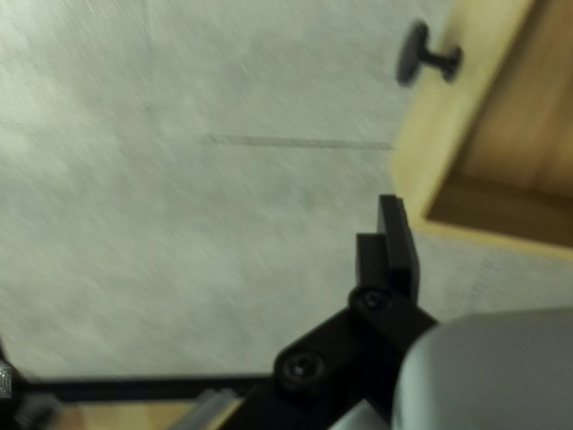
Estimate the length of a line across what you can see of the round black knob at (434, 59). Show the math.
Actual size ~ 2.8 cm
Edges: (402, 50), (458, 66)
Size in the image = sqrt((458 - 402)**2 + (66 - 50)**2) = 58 px
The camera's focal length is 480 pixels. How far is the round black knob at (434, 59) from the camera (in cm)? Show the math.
Distance = focal length * actual size / size in the image = 480 * 2.8 / 58 = 23.2 cm
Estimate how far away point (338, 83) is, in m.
0.353
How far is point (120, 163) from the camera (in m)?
0.374
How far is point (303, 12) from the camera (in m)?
0.322
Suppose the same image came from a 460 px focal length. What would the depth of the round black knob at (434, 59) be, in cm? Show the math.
Distance = focal length * actual size / size in the image = 460 * 2.8 / 58 = 22.2 cm
